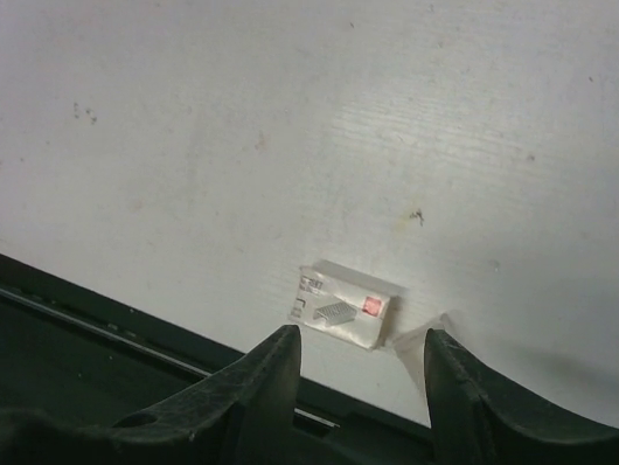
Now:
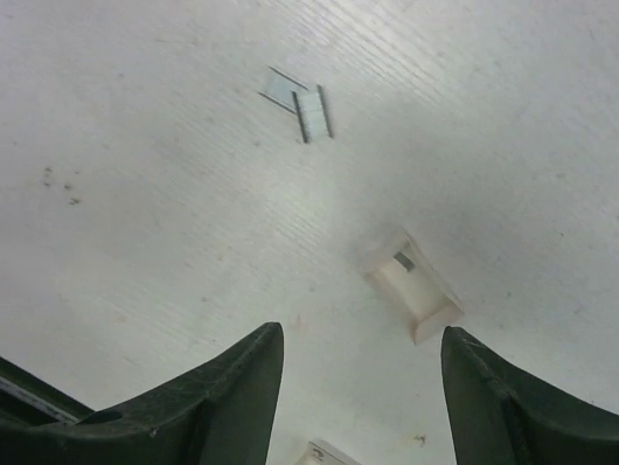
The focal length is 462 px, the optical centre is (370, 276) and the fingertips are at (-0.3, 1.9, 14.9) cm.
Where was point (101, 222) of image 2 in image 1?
[111, 127]
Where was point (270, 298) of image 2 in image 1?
[234, 126]
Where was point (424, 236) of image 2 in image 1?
out of view
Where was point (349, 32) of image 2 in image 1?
out of view
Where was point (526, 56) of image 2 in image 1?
out of view
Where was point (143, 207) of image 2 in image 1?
[132, 98]
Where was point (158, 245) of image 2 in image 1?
[148, 125]
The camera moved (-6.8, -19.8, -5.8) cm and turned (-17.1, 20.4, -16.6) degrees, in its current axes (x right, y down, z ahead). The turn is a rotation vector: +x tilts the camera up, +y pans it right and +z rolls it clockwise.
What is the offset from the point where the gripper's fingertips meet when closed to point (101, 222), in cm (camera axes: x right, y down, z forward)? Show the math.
Match in image 1: (111, 127)
Lens distortion: small
Corrected for the turn = (111, 127) rotated by (17.1, -20.4, 16.6) degrees = (-159, -299)
Parallax in y = -299 - 222 = -521 px
Pixels from centre = -299 - 276 = -575 px
Depth = (focal length · move down - pixels from centre · move ahead) / parallax = (462 · (-19.8) - (-575) · (-5.8)) / (-521) = (-9147.6 - 3335) / (-521) = -12482.6 / (-521) = 24.0 cm
Right of the camera ≈ -14.2 cm
Down from the camera ≈ -2.8 cm
Offset = (right, down, depth) - fingertips = (-14.2, -2.8, 24.0) - (-0.3, 1.9, 14.9) = (-13.9, -4.7, 9.1) cm
If I closed now, would that point be between the fingertips? no
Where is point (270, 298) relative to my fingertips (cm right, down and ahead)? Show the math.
Match in image 1: (234, 126)
Lens distortion: small
Corrected for the turn = (234, 126) rotated by (17.1, -20.4, 16.6) degrees = (73, -180)
Parallax in y = -180 - 298 = -478 px
Pixels from centre = -180 - 276 = -456 px
Depth = (focal length · move down - pixels from centre · move ahead) / parallax = (462 · (-19.8) - (-456) · (-5.8)) / (-478) = (-9147.6 - 2644.8) / (-478) = -11792.4 / (-478) = 24.7 cm
Right of the camera = (x - centre x) · depth / focal length = (270 - 370) · 24.7 / 462 = -5.3 cm
Down from the camera = (y - centre y) · depth / focal length = (298 - 276) · 24.7 / 462 = 1.2 cm
Offset = (right, down, depth) - fingertips = (-5.3, 1.2, 24.7) - (-0.3, 1.9, 14.9) = (-5.0, -0.7, 9.8) cm
If I closed now, would that point be between the fingertips? no
